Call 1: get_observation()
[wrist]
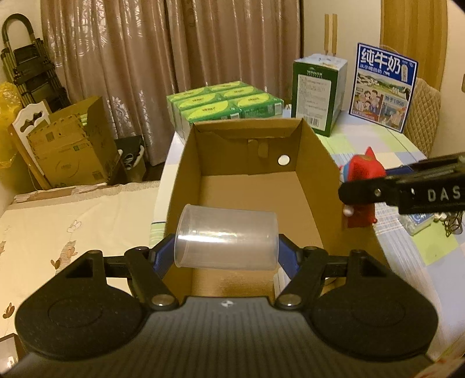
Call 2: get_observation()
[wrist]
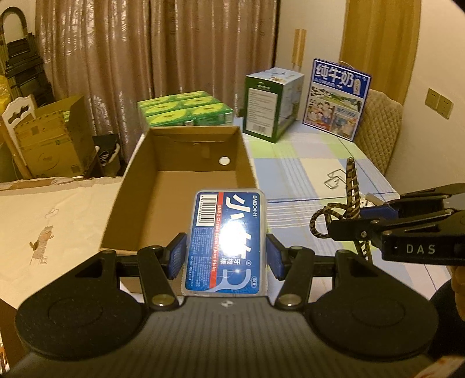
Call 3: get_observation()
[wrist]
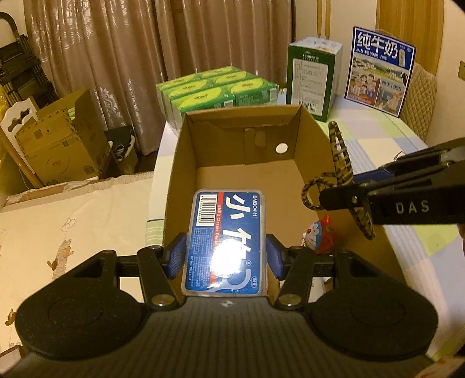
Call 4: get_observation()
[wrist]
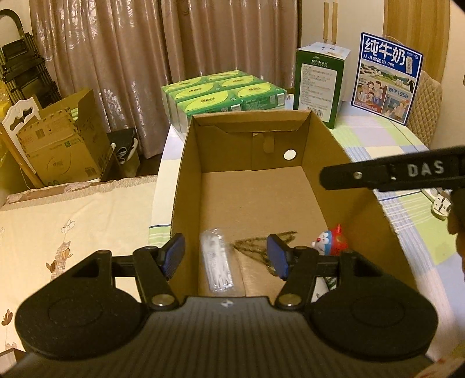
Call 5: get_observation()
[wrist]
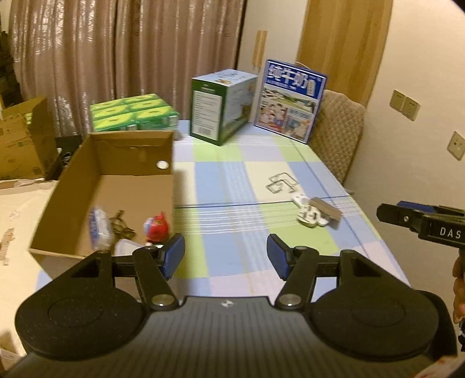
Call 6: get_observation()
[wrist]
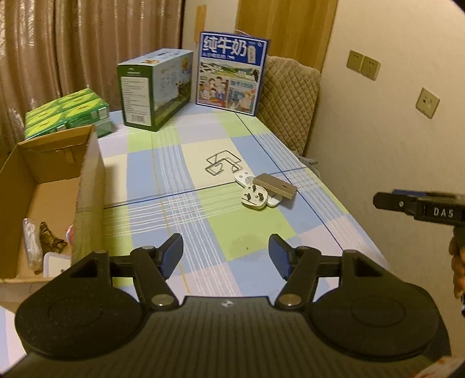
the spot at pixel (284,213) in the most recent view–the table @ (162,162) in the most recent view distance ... 0.307 m.
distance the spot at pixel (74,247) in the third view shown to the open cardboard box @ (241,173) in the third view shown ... 0.669 m.
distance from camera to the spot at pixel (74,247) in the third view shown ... 0.627 m.
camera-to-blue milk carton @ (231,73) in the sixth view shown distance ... 0.658 m.
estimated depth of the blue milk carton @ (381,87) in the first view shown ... 0.550 m.
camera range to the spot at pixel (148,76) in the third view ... 1.317 m.
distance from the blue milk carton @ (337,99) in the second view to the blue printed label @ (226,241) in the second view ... 0.777 m.
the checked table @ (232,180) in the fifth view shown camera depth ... 0.574 m.
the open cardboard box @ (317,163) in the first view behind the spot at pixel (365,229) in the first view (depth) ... 0.139 m.
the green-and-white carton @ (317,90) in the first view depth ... 0.505 m.
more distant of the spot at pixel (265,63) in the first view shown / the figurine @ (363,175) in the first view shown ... The spot at pixel (265,63) in the first view shown.
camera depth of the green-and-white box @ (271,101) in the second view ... 0.615 m.
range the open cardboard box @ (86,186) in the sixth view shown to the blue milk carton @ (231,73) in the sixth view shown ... 0.575 m.
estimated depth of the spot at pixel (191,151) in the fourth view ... 0.324 m.
